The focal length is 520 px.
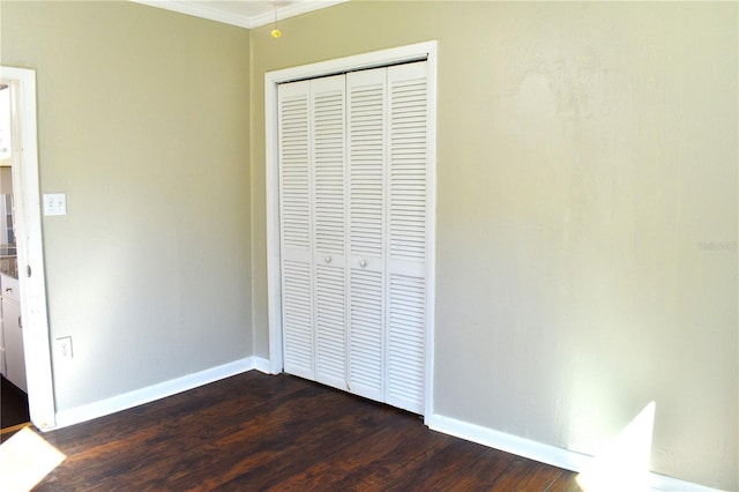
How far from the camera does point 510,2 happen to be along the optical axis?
2.47 metres

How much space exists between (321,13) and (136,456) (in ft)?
8.78

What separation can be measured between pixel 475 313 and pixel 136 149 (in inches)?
85.7

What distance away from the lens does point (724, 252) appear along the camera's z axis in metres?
2.04

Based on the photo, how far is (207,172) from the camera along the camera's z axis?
3475 millimetres

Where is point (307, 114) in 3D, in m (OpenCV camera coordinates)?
(-0.40, -0.85, 3.38)

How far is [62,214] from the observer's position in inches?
111

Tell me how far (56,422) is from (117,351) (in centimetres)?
47

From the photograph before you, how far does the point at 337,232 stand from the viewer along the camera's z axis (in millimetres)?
3301

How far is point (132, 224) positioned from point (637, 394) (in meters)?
2.82

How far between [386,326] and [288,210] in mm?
1066

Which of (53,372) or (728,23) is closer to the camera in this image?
(728,23)

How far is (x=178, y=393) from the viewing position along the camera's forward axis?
3387 mm

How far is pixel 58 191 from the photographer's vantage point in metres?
2.80

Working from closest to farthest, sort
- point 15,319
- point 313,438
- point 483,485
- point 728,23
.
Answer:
point 728,23 → point 483,485 → point 313,438 → point 15,319

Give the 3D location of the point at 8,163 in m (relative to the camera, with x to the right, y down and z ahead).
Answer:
(-2.87, -0.66, 4.16)

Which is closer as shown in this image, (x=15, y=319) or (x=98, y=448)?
(x=98, y=448)

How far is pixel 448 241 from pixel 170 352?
6.34 feet

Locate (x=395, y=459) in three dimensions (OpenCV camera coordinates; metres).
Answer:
(0.13, 1.05, 2.58)

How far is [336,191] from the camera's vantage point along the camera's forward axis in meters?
3.28

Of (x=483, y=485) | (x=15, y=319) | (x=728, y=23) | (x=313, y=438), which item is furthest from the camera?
(x=15, y=319)

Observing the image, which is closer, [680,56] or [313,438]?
[680,56]

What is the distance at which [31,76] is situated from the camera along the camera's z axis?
267 cm
